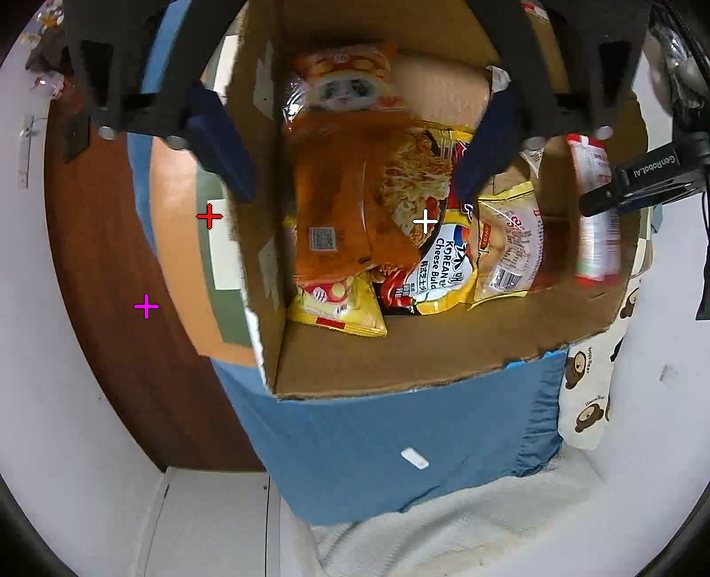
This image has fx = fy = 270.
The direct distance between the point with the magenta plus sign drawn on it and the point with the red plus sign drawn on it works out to 113.3 centimetres.
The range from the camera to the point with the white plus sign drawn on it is 18.6 centimetres.
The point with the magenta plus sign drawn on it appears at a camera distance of 94.3 centimetres.
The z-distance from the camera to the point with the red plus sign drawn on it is 17.7 centimetres.
